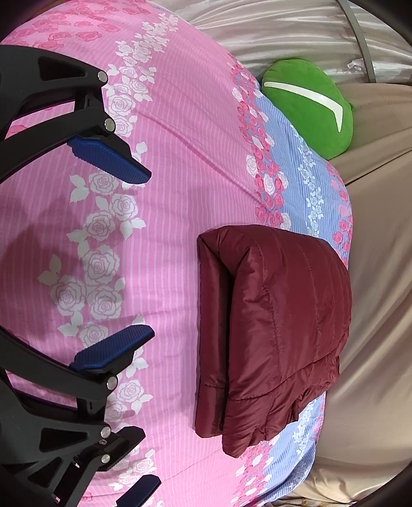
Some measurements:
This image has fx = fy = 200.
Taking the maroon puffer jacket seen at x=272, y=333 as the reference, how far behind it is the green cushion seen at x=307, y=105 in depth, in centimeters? About 25.3 centimeters.
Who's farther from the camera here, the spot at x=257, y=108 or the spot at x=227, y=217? The spot at x=257, y=108.
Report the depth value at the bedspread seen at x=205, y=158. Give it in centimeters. About 20.7 centimeters.
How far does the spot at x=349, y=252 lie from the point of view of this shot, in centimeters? About 46.0 centimeters.
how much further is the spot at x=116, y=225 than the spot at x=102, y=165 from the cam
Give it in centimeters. About 5.1 centimeters.
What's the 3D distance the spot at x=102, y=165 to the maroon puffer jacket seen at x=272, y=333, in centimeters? About 16.7 centimeters.
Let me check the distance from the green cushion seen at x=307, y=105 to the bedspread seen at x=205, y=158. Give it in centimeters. About 49.3 centimeters.
